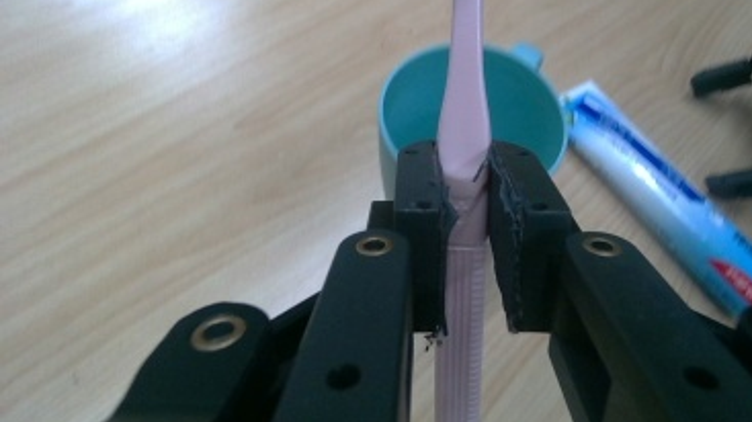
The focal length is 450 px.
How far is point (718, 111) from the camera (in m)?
0.36
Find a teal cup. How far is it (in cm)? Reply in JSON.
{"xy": [525, 111], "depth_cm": 22.7}
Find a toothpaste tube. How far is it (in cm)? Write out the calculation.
Position in the image: (742, 281)
Opposite edges: (648, 226), (689, 185)
Apparent size = √((689 - 648)² + (226 - 185)²) = 58 px
True size ≈ 3.6 cm
Distance = focal length × true size / apparent size = 450 × 3.6 / 58 = 27.9 cm
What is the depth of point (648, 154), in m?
0.29
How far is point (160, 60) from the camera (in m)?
0.31
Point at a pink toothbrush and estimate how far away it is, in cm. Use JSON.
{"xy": [462, 128], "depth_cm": 10.2}
